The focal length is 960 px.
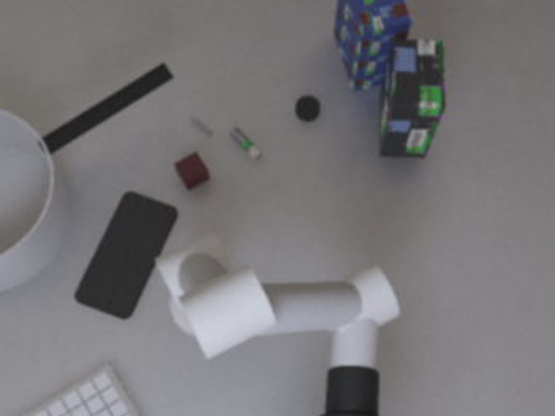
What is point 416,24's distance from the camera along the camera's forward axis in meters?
1.343

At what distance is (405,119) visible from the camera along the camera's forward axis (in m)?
1.160

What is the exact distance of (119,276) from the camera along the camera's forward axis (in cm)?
121.3

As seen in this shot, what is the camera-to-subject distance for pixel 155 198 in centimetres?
125.5

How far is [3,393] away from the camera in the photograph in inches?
46.26

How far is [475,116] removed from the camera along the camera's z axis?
129.7 centimetres

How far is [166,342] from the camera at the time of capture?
3.918 ft

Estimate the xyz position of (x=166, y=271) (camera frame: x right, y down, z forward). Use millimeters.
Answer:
(-113, 65, 1027)

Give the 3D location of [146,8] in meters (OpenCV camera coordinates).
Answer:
(-0.180, -0.276, 1.346)

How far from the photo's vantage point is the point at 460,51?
52.35 inches

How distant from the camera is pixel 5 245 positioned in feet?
4.033
